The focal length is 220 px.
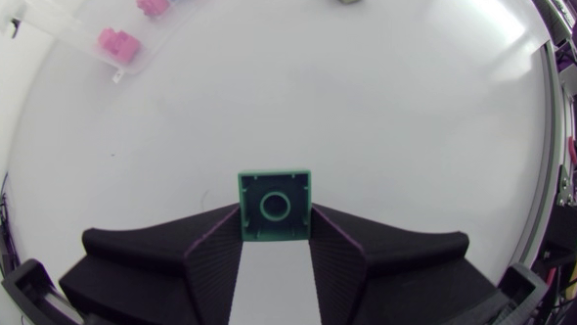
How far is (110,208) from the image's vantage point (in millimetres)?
172

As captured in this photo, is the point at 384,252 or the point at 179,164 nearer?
the point at 384,252

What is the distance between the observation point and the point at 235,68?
0.178 meters

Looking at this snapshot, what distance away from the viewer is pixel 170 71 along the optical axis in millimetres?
183

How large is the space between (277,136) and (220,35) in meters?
0.119

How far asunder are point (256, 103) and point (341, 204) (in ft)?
0.336

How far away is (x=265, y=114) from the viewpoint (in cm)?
17.1

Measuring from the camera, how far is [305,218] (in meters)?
0.099

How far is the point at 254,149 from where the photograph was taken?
0.550 feet

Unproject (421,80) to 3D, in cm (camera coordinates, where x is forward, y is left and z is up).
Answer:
(16.5, -12.1, 7.1)

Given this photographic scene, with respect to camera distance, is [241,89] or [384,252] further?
[241,89]

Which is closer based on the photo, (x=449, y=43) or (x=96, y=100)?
(x=449, y=43)

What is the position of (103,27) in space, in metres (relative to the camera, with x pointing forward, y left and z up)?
(0.185, 0.260, 0.187)

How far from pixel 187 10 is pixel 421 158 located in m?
0.285

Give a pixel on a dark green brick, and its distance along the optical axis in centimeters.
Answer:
(275, 205), 10.0 centimeters

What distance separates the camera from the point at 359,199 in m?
0.158

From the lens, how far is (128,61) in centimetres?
18.6
